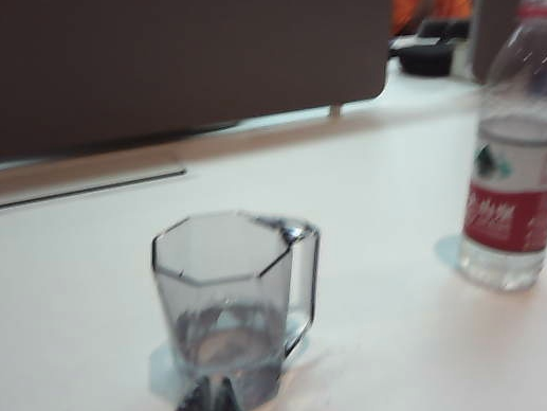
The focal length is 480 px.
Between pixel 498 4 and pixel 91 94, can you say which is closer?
pixel 91 94

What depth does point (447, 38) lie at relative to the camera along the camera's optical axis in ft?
3.805

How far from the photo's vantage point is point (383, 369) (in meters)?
0.320

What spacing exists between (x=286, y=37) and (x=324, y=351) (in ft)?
1.805

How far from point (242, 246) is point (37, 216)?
0.335 m

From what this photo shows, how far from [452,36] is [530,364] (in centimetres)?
100.9

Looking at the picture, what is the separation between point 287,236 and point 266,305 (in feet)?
0.151

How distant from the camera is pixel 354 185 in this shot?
587 millimetres

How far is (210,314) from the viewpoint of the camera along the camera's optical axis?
24.8cm

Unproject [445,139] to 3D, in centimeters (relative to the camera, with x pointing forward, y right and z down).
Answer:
(73.0, 25.9, -10.0)

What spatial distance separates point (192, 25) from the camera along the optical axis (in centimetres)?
68.0

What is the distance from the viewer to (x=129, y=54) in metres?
0.662

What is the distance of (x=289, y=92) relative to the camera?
0.799 metres

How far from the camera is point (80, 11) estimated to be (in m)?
0.612

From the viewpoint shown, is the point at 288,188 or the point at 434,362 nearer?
the point at 434,362

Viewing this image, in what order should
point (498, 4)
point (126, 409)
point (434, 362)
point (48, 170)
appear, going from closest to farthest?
1. point (126, 409)
2. point (434, 362)
3. point (48, 170)
4. point (498, 4)

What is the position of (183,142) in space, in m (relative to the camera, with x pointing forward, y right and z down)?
(0.752, -0.142, -0.099)
